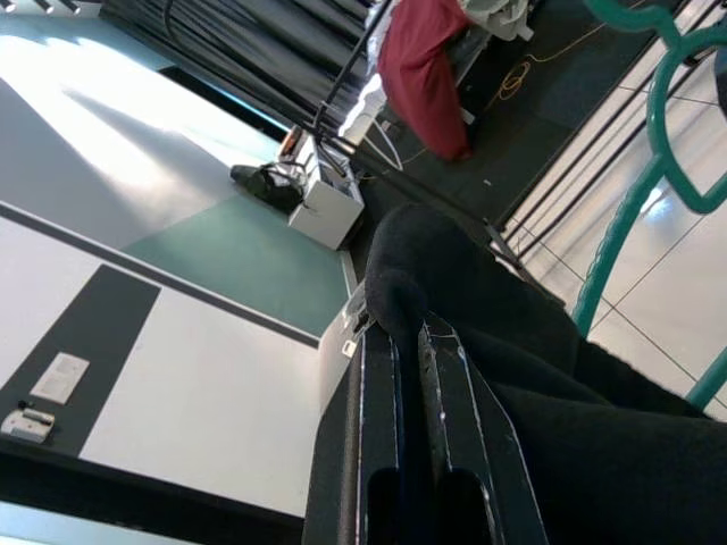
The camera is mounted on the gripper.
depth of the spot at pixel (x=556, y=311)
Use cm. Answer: 13.6
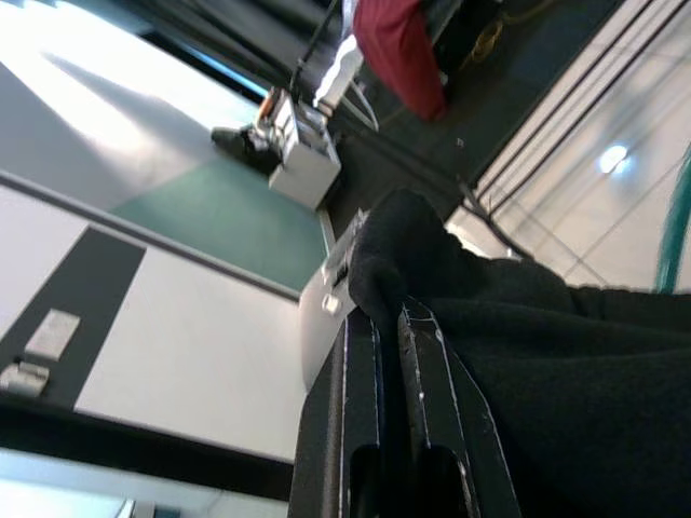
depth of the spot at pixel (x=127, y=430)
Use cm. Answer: 97.5
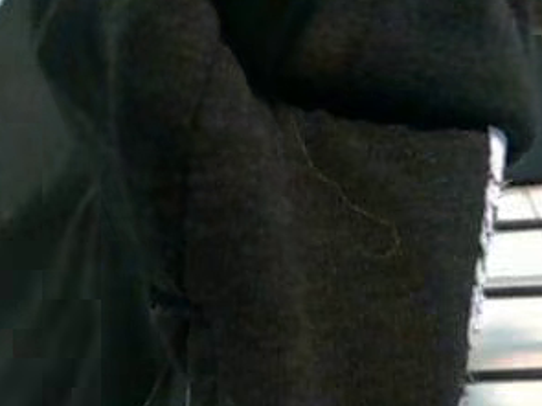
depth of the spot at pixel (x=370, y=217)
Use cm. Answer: 7.8
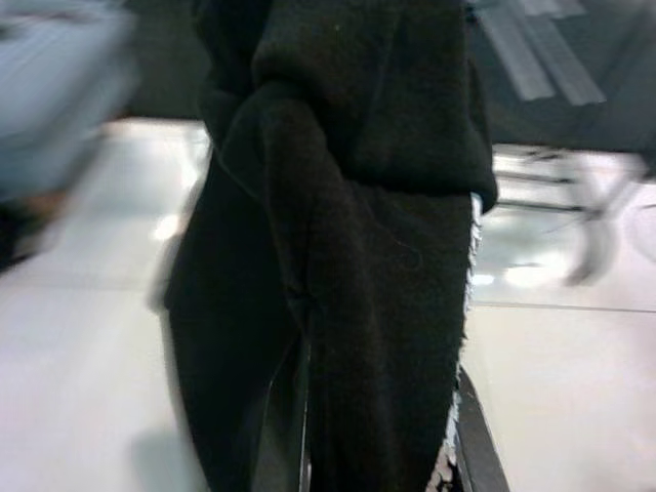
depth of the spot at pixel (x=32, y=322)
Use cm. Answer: 83.8
